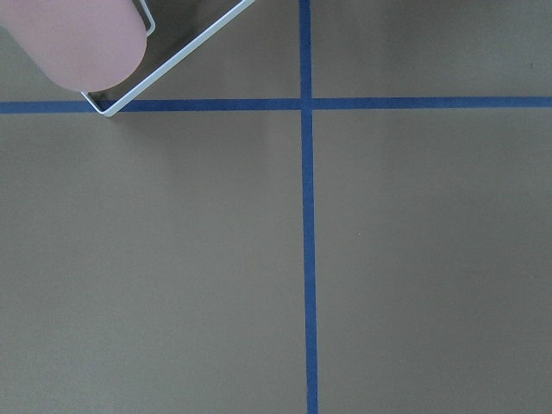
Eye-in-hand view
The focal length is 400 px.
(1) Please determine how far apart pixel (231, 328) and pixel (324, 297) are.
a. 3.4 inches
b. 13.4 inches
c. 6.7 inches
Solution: a.
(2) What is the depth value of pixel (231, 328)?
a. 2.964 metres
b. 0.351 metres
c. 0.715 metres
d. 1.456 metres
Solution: b.
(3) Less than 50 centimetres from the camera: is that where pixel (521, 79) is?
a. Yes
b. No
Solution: a.
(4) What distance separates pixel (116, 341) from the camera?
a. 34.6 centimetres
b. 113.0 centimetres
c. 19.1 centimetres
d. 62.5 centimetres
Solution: a.
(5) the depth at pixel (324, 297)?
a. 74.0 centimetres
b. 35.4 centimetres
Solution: b.
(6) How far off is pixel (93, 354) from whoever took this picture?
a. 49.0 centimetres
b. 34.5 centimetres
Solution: b.
